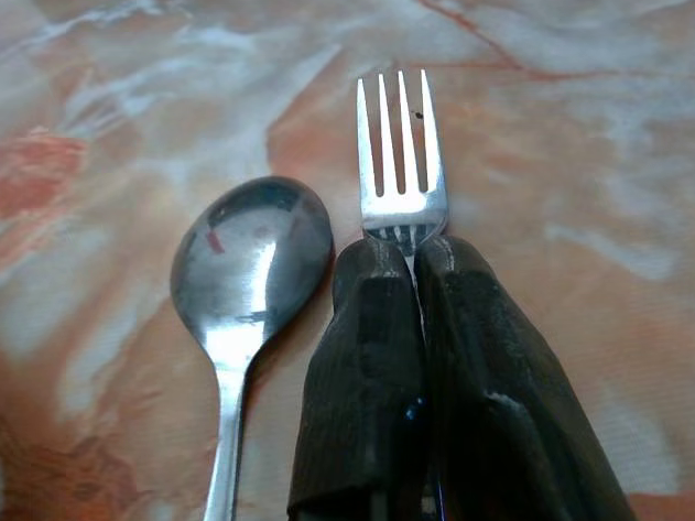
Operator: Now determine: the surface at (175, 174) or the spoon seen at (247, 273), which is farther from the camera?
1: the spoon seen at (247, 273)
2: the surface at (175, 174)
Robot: 2
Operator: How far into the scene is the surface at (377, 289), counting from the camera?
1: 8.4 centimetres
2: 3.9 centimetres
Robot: 1
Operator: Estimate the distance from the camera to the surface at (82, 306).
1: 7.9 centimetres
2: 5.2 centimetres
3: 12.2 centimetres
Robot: 3
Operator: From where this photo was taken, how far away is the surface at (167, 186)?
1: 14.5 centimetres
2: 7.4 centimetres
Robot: 1
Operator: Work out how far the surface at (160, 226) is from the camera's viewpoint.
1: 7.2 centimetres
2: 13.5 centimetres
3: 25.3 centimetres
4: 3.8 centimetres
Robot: 2
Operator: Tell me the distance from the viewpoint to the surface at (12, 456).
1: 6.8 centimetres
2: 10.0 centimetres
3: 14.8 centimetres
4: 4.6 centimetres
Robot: 2
